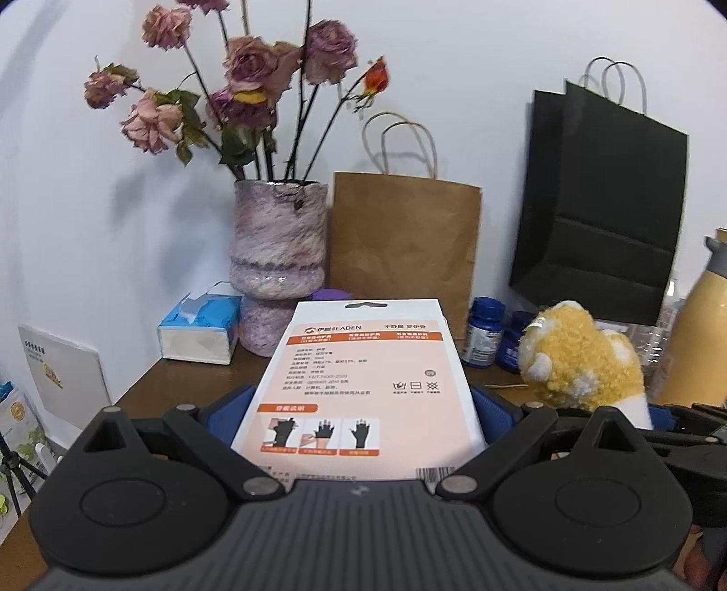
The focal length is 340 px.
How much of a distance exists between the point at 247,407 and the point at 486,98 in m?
0.521

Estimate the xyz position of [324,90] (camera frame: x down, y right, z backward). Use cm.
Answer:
(-32.1, -5.5, -43.6)

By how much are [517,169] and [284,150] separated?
361 millimetres

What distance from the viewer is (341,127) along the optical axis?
45.6 centimetres

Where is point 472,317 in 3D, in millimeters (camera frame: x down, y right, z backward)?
(21, 169, -495)

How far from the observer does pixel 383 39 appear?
0.401 meters

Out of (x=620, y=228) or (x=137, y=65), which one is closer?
(x=620, y=228)

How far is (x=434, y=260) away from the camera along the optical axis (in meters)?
0.440

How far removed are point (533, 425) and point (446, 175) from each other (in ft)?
1.507

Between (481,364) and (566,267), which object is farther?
(481,364)

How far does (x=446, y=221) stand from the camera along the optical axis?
1.396ft

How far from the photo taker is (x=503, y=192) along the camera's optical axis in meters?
0.475

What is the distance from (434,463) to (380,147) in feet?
1.509

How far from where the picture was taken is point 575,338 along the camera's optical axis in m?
0.149

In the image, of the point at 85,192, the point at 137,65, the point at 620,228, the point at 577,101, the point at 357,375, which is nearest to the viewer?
the point at 357,375

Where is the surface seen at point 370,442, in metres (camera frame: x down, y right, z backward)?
(0.048, 0.003, -0.111)

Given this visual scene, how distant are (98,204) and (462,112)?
69.2cm

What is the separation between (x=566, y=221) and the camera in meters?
0.376

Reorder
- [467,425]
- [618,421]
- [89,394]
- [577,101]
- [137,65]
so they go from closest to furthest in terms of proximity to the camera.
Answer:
[618,421] < [467,425] < [577,101] < [137,65] < [89,394]

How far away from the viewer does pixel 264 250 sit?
1.297 feet

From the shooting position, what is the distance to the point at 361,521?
0.050 m

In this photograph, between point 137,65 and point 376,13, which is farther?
point 137,65

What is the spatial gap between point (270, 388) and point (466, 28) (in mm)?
564
